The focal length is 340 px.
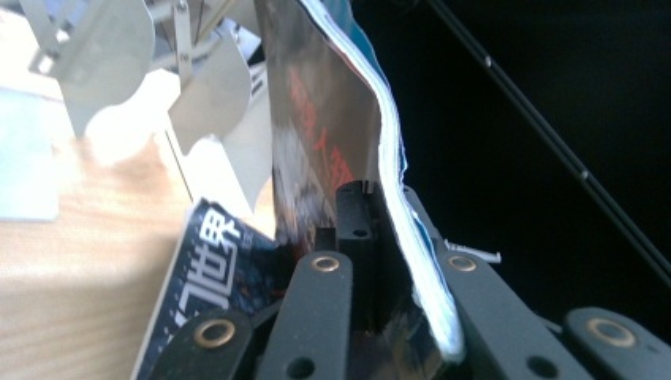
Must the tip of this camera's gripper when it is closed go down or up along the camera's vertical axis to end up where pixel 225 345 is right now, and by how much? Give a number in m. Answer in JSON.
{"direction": "down", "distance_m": 0.017}

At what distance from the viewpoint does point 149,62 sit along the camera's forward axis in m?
0.253

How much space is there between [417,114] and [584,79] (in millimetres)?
552

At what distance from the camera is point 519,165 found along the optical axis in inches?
46.32

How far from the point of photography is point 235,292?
298 millimetres

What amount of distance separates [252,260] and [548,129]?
45.07 inches

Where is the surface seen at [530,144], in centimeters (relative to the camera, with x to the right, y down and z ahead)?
(65.6, -15.3, 115.0)

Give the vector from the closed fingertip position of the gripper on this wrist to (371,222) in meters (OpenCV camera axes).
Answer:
(-0.001, 0.001, -0.025)

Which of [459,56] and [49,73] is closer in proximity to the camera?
[49,73]

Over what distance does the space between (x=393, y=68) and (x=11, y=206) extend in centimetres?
140.6

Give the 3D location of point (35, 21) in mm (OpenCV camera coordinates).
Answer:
(-244, -137, 278)

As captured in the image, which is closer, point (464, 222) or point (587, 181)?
point (587, 181)

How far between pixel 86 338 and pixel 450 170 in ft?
4.064

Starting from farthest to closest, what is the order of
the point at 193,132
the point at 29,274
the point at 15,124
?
1. the point at 193,132
2. the point at 15,124
3. the point at 29,274

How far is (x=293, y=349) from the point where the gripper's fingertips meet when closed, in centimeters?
6.6

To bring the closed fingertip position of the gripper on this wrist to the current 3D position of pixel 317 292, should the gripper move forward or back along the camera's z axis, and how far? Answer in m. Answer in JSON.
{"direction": "back", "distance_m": 0.050}

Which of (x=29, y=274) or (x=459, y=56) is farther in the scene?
(x=459, y=56)

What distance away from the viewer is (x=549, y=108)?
1111mm

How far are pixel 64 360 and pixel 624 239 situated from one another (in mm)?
1346

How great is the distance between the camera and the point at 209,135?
37.6 cm

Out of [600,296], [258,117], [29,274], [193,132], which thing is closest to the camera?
[29,274]

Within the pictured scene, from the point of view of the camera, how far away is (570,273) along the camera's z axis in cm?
111.9

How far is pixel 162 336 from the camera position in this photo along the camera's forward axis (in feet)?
0.753

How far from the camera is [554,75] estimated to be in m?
1.078

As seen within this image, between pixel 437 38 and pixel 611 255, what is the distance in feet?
3.101

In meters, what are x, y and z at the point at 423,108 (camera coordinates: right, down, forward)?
(0.346, -0.325, 1.363)

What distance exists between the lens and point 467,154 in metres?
1.267
